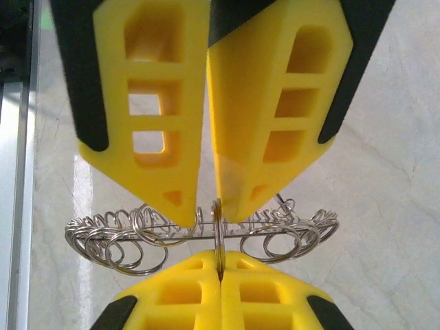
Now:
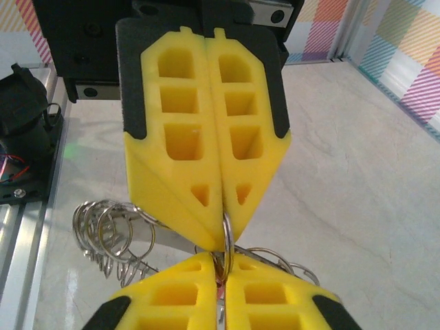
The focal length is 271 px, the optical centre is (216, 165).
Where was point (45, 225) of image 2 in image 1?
[30, 110]
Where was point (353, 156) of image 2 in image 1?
[398, 50]
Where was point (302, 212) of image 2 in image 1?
hidden
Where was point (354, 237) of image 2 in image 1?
[378, 147]
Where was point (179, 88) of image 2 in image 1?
moved
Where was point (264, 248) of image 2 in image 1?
hidden
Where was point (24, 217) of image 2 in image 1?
[4, 100]
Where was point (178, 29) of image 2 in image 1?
moved
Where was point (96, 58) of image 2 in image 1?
moved
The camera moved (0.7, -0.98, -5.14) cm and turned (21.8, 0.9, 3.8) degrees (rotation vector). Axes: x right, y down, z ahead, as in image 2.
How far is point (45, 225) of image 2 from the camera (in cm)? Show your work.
In image 1: (30, 110)
Lens distortion: small
Without the rotation = (30, 110) rotated by (-21.8, -0.9, -3.8) degrees = (23, 227)
Shift in x = 23 - 45 = -22 px
Pixels from centre = 23 - 216 = -193 px
Depth = (focal length * move right - pixels from centre * move ahead) / shift = (271 * 0.7 - (-193) * (-5.14)) / (-22) = (189.7 - 992.02) / (-22) = -802.32 / (-22) = 36.5 cm
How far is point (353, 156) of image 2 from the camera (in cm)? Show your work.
In image 1: (398, 50)
Lens distortion: small
Without the rotation = (398, 50) rotated by (-21.8, -0.9, -3.8) degrees = (373, 150)
Shift in x = 373 - 353 = 20 px
Pixels from centre = 373 - 216 = 157 px
Depth = (focal length * move right - pixels from centre * move ahead) / shift = (271 * 0.7 - 157 * (-5.14)) / 20 = (189.7 - (-806.98)) / 20 = 996.68 / 20 = 49.8 cm
